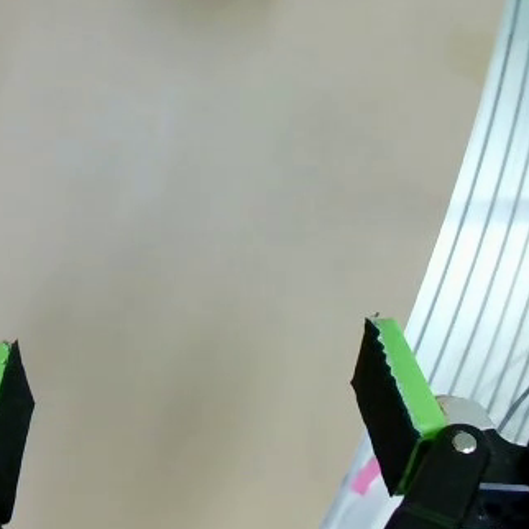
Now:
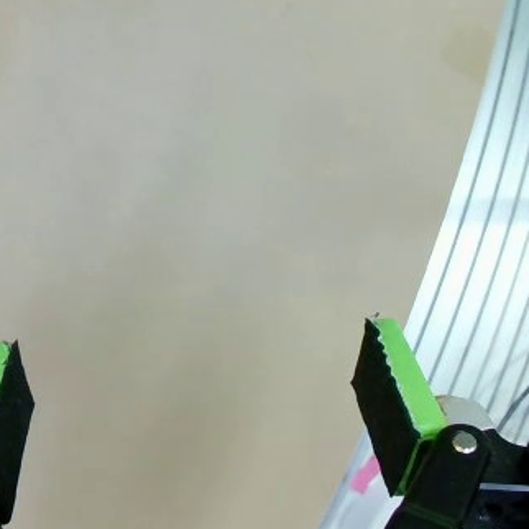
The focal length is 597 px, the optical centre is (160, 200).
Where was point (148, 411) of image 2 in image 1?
[149, 411]
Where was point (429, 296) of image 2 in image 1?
[429, 297]
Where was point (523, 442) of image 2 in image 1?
[523, 442]
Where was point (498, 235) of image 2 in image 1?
[498, 236]
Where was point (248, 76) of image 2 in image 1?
[249, 76]
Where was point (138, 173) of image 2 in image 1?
[139, 173]
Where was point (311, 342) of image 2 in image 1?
[311, 342]
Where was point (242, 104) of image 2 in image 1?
[242, 104]
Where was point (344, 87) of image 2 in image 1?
[344, 88]
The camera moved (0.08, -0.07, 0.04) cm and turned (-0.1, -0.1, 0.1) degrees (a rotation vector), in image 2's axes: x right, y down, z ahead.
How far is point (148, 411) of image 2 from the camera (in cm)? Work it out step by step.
Same point in image 1: (149, 411)
Lens distortion: too large to triangulate
Depth by eye ≈ 36.2 cm
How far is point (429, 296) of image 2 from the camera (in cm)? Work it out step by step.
Same point in image 1: (429, 297)
Lens distortion: too large to triangulate
Depth by eye ≈ 53.2 cm
